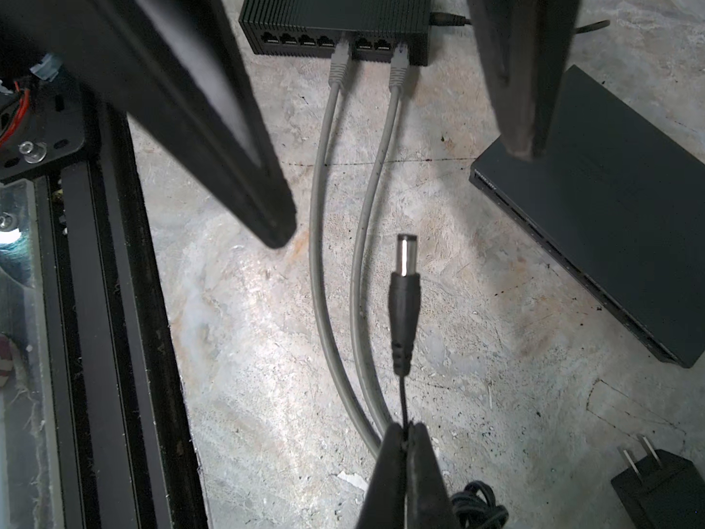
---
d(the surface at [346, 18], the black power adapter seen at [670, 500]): 33.3 cm
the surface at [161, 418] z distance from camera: 22.4 cm
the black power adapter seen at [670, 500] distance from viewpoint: 14.0 cm
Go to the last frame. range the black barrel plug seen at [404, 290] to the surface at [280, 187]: 3.8 cm
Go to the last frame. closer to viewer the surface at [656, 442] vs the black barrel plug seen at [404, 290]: the black barrel plug seen at [404, 290]
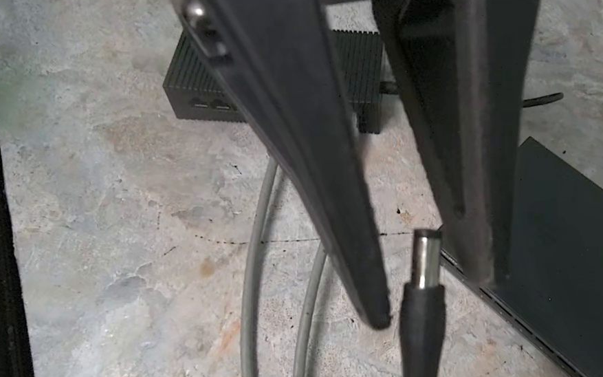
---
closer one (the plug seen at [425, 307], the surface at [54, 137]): the plug seen at [425, 307]
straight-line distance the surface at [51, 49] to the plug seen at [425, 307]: 40.9 cm
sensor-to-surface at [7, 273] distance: 32.3 cm
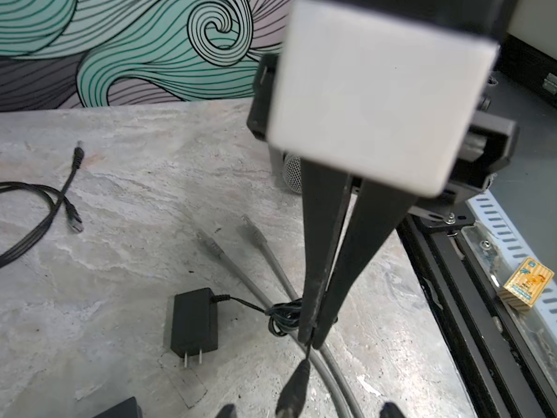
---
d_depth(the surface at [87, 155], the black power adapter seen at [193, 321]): 21.6 cm
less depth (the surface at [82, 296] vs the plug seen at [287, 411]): the plug seen at [287, 411]
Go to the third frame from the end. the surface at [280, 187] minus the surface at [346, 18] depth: -15.6 cm
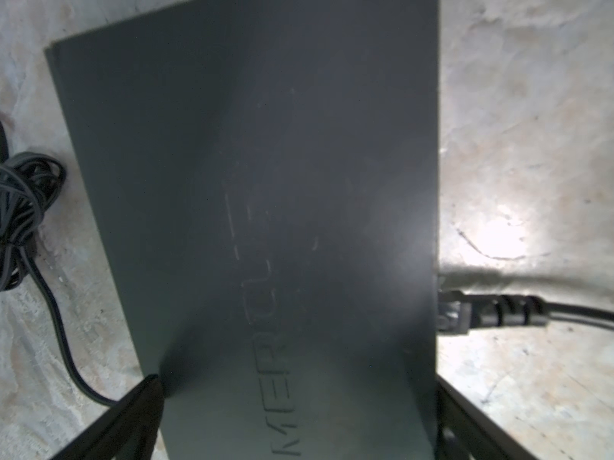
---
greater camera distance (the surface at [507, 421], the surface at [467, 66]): the surface at [507, 421]
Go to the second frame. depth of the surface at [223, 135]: 35.3 cm
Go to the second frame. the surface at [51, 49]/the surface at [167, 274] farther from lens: the surface at [51, 49]
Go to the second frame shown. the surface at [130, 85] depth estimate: 38.9 cm
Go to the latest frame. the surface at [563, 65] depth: 7.9 cm
